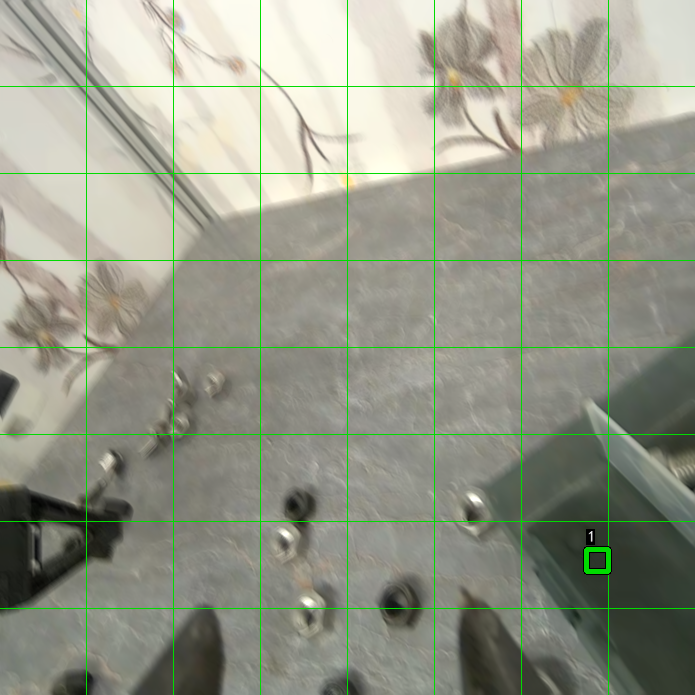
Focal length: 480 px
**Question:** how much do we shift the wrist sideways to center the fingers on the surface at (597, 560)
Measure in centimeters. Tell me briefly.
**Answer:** About 13.4 centimeters right, I think.

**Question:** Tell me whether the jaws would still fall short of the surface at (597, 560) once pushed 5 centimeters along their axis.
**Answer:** Yep

